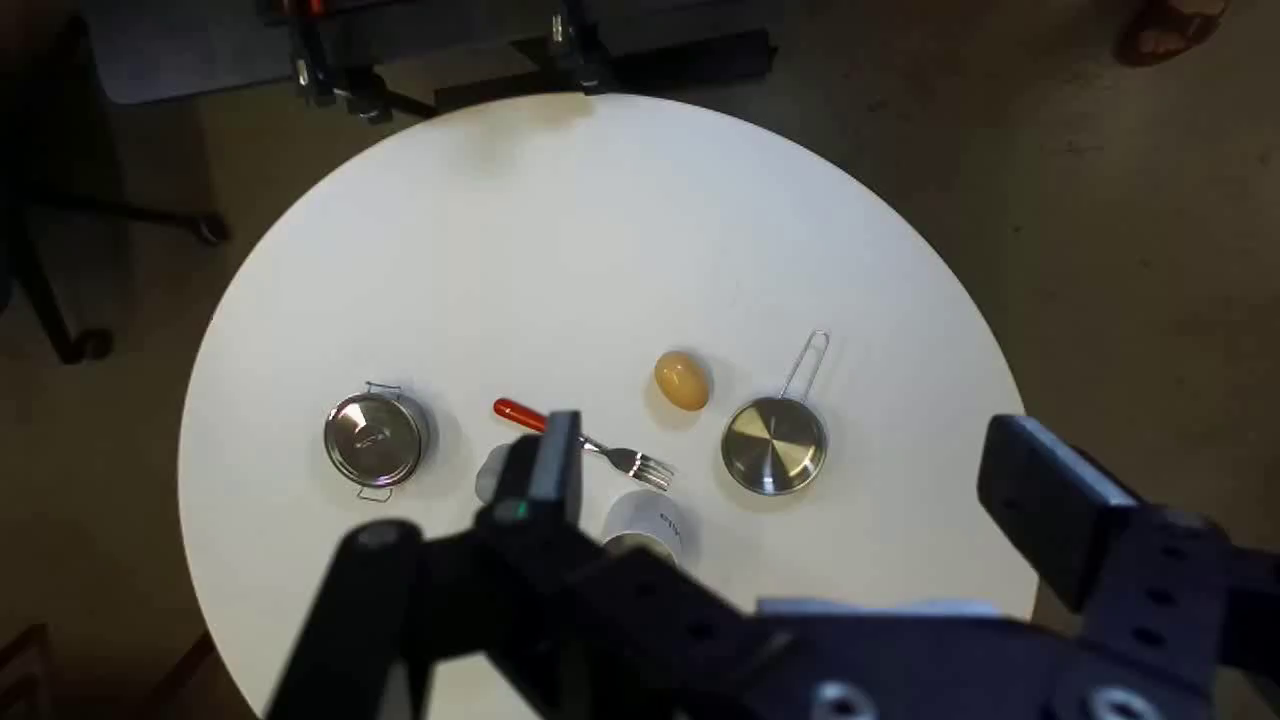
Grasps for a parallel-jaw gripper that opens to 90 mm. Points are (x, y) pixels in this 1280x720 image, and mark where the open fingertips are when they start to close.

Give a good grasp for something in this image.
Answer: [[655, 391], [711, 363]]

